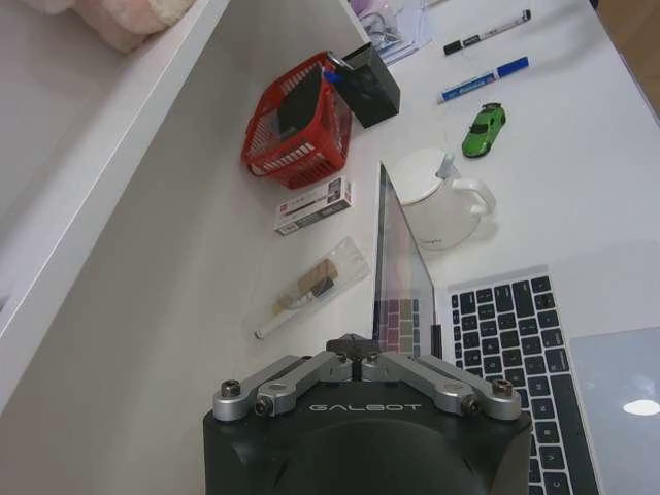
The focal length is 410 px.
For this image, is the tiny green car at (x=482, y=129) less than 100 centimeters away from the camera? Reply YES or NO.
YES

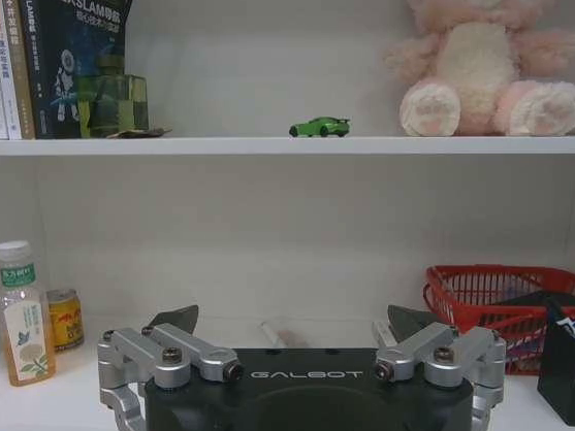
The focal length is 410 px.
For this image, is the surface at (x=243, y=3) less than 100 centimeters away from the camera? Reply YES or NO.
YES

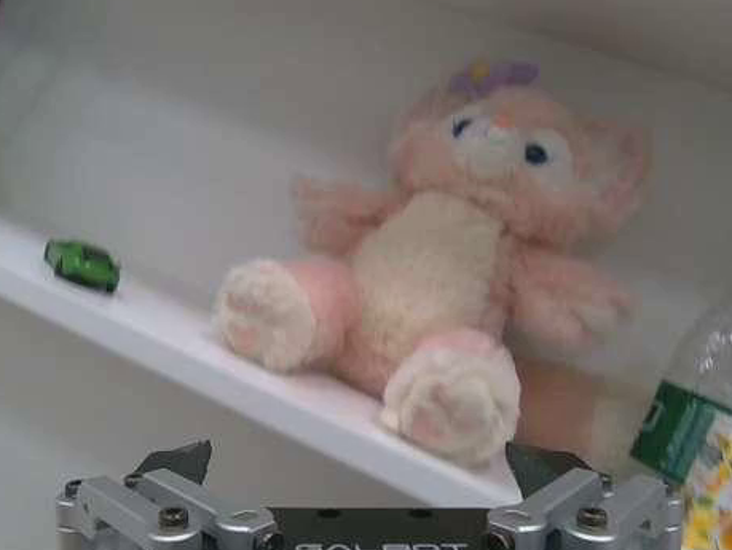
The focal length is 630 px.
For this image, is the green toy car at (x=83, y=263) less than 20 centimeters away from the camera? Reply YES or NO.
NO

